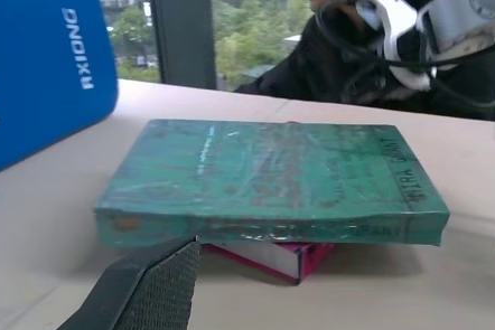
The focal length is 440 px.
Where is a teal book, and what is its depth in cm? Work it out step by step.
Position in the image: (220, 181)
Opposite edges: (108, 183), (430, 181)
Size in pixels = sqrt((430 - 108)**2 + (183 - 181)**2) = 322 px
Real size ~ 22.8 cm
Depth = focal length * real size / size in pixels = 440 * 22.8 / 322 = 31.2 cm
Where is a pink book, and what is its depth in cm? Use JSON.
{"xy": [290, 262], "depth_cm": 29.8}
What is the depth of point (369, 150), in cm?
37.0
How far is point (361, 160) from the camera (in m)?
0.355
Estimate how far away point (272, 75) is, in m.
0.849
